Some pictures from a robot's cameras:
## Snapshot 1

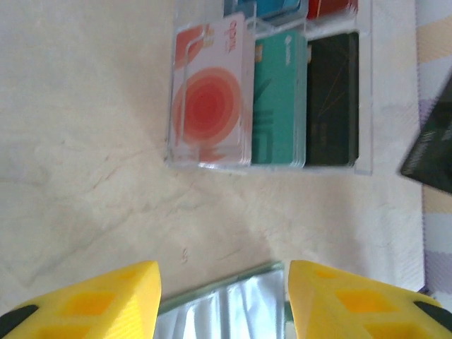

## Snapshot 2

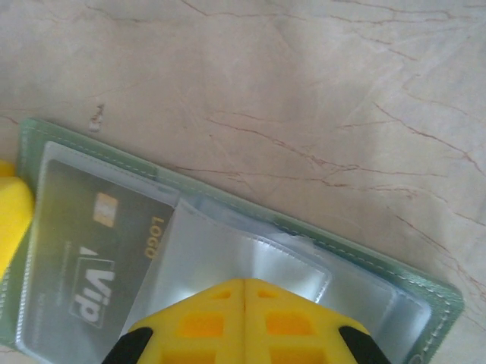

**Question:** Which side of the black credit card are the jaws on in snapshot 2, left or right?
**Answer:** right

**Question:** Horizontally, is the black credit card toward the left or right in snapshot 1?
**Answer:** right

